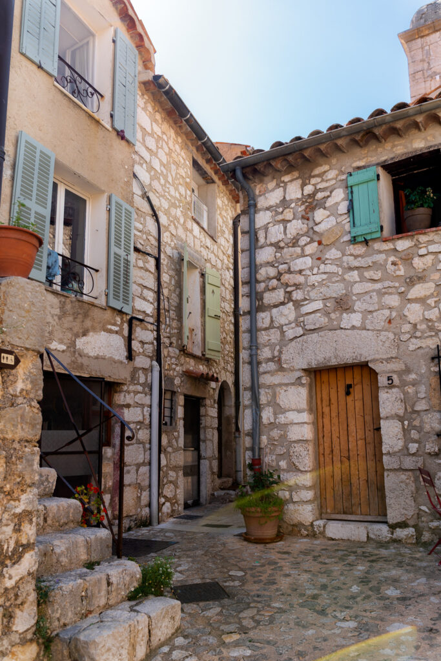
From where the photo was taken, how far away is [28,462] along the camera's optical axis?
8.67ft

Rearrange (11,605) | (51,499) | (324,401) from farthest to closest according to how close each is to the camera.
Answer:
(324,401), (51,499), (11,605)

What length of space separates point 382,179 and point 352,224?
2.06 feet

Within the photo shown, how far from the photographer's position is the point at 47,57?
18.6ft

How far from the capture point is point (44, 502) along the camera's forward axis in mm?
3385

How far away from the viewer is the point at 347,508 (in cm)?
582

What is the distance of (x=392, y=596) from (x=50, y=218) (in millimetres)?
4790

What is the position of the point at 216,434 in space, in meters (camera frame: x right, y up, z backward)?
(-0.07, -1.90, -9.62)

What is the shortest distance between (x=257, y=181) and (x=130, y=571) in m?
5.15

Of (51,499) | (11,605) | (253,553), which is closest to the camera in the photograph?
(11,605)

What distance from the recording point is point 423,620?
3.28 m

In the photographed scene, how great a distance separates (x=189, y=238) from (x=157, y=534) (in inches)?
191

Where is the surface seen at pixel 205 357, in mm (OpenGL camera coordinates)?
(-267, -461, -9070)

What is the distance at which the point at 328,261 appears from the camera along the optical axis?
6.14m

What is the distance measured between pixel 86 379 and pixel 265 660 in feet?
12.8

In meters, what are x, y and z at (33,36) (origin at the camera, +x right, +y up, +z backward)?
(-1.96, 3.09, -5.53)

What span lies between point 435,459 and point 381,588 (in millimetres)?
1726

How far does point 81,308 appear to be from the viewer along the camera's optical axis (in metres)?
5.90

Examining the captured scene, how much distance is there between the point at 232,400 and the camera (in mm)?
10656

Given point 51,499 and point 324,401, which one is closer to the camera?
point 51,499

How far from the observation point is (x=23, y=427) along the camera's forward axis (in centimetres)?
264

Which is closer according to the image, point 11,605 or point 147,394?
point 11,605
